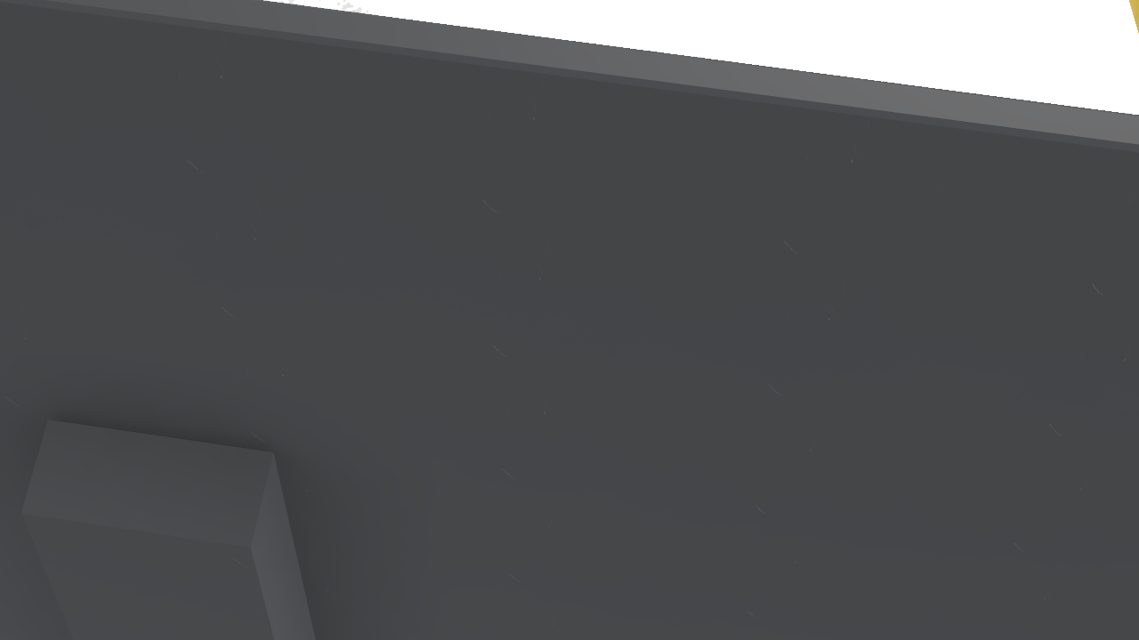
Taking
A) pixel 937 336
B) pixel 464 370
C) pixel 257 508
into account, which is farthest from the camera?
pixel 257 508

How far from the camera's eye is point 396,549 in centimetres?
71.8

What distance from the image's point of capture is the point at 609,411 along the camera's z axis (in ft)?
2.076

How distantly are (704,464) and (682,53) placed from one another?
0.442 metres

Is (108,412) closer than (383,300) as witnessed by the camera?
No

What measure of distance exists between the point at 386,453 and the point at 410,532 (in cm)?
4.3

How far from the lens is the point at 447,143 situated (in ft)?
1.794

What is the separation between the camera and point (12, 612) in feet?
2.622

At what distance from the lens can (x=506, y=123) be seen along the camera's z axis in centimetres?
53.7

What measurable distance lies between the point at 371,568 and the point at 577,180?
20.8cm

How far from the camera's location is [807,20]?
3.530ft

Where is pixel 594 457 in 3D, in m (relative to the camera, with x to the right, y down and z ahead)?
(0.006, 0.031, 0.654)

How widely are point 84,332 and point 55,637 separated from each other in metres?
0.195

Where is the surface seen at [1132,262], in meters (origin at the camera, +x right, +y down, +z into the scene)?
(0.107, -0.011, 0.543)

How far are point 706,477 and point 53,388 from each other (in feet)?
0.506

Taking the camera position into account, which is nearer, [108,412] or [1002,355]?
[1002,355]

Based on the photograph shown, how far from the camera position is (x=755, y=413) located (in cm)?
62.2

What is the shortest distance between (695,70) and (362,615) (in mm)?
281

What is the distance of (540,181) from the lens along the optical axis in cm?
55.3

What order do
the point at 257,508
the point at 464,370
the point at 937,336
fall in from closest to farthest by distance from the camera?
1. the point at 937,336
2. the point at 464,370
3. the point at 257,508

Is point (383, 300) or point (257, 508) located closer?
point (383, 300)

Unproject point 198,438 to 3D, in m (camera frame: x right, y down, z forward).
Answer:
(-0.088, 0.028, 0.680)

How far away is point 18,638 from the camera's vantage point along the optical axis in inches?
32.16
